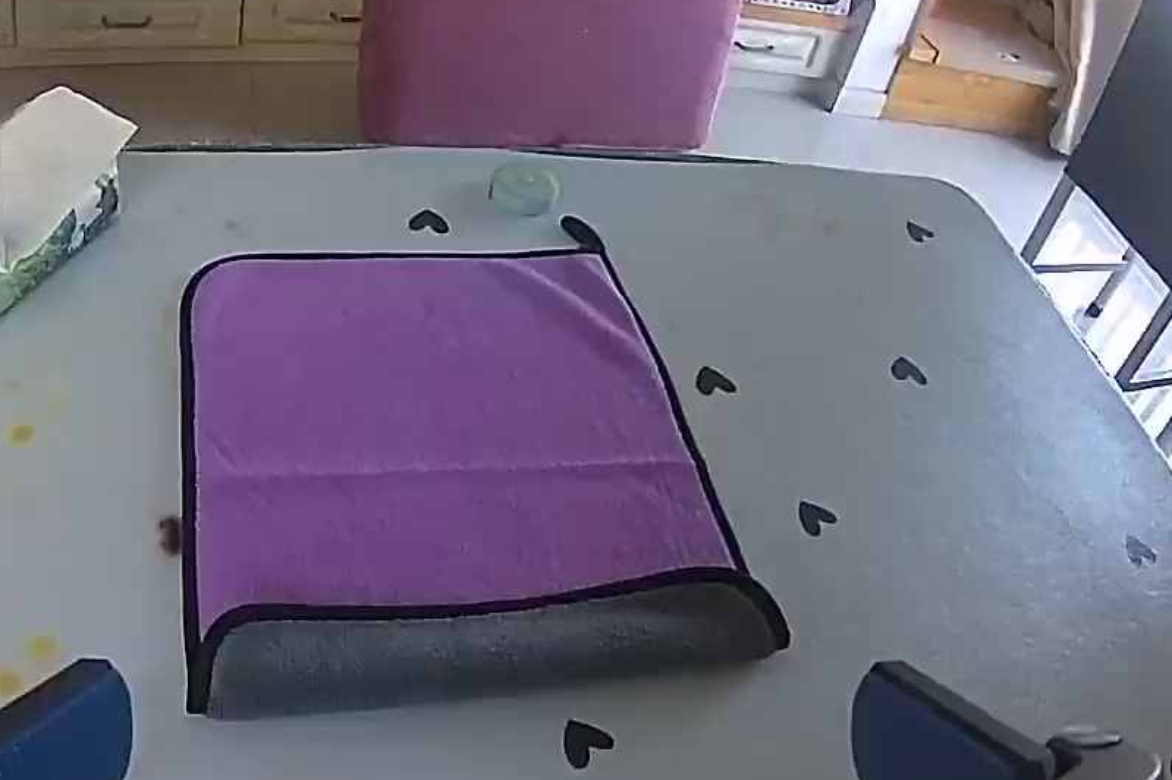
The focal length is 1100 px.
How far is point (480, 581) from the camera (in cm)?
54.8
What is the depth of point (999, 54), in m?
2.646
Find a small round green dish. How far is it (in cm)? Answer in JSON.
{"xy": [525, 186], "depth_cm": 78.0}
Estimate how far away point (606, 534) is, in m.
0.584
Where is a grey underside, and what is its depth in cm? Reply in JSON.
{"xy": [496, 648], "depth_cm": 50.7}
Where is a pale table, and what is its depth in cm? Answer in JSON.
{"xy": [1009, 462], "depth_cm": 69.0}
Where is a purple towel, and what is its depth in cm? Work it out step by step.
Pixel: (445, 433)
Edges: (183, 496), (692, 436)
Apparent size = √((692 − 183)² + (496 − 436)²) = 513 px
Physical size ≈ 29.5 cm
Distance = focal length × physical size / apparent size = 1100 × 29.5 / 513 = 63.3 cm
